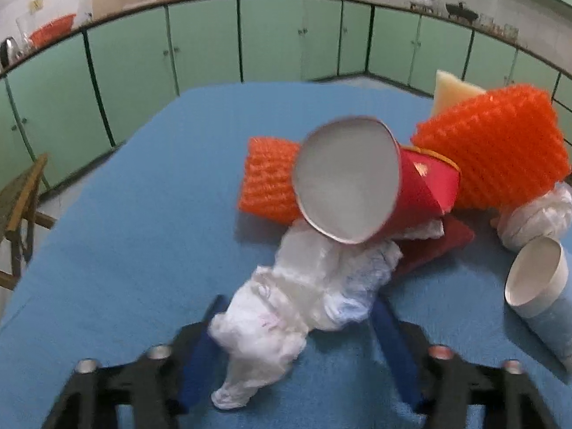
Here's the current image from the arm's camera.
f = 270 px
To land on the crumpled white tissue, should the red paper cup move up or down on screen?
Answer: Down
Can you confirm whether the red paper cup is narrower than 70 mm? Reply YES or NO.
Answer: YES
